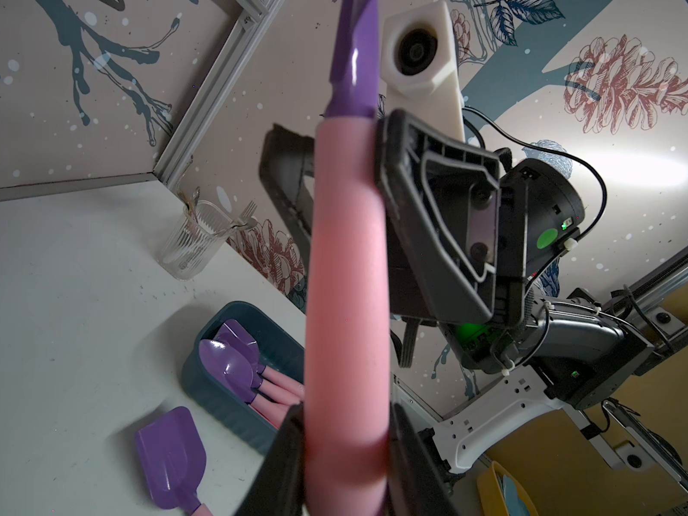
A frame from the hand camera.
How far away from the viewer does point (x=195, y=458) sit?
about 346 millimeters
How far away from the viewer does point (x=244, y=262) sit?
about 705 millimeters
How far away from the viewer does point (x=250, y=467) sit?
about 403 millimeters
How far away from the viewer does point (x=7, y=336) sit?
about 314 millimeters
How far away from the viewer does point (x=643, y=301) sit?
about 655 millimeters
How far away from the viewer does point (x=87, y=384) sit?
about 336 millimeters
